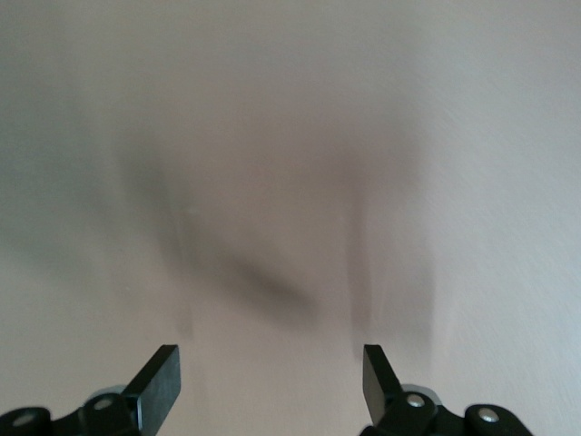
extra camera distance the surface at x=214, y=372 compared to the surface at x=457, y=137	5 centimetres
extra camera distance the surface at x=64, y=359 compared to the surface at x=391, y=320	4 centimetres
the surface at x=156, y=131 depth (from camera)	15 centimetres
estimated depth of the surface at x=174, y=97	14 centimetres
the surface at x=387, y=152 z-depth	13 centimetres
